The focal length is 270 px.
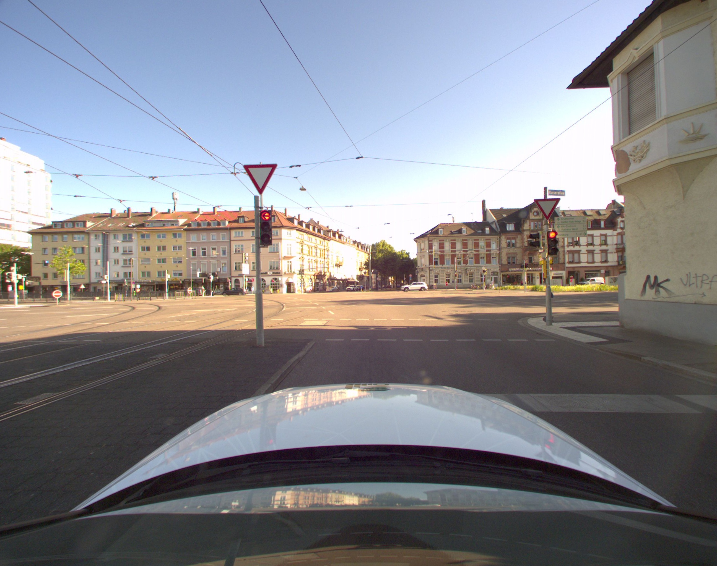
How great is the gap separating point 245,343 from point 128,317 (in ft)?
36.3

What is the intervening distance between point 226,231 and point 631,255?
63.9 meters

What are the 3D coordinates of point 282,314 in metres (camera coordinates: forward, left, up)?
(12.49, 3.76, -1.54)

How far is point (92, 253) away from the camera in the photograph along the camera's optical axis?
5862 centimetres

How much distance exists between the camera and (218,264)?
58269mm

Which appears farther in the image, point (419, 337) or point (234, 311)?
point (234, 311)

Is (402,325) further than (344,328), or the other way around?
(402,325)

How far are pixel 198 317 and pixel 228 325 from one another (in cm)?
411

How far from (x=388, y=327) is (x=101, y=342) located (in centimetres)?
789

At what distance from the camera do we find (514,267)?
188 ft

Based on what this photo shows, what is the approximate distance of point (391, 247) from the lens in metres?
69.9

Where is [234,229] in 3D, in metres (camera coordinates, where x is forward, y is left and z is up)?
(58.20, 27.86, 11.17)

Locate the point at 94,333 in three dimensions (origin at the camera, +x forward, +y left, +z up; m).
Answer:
(8.52, 8.55, -1.64)

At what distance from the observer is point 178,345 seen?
648cm

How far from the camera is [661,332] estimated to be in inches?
260

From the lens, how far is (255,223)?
629 centimetres

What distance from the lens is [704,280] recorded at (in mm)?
5806

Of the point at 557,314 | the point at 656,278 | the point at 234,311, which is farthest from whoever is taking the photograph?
the point at 234,311

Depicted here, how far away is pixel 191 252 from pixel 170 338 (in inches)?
2409

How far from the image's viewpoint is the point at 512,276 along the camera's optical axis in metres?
57.2

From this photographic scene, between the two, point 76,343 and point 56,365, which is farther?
point 76,343

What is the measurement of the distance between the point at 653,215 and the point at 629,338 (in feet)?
10.3

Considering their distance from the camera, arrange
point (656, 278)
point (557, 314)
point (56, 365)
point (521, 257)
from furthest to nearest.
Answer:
point (521, 257), point (557, 314), point (656, 278), point (56, 365)
